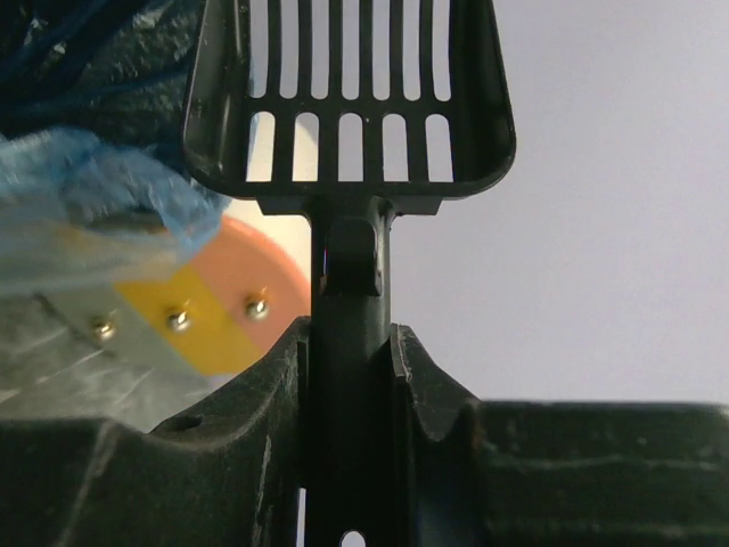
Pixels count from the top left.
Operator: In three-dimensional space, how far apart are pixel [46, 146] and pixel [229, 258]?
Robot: 231mm.
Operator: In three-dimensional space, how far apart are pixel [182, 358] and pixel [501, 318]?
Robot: 366mm.
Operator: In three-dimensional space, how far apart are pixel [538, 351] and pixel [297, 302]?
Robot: 334mm.
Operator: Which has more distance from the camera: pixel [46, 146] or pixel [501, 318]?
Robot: Pixel [501, 318].
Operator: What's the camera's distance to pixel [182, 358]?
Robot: 495mm.
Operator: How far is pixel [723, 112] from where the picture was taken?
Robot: 501mm.
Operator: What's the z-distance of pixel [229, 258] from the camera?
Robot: 381mm.
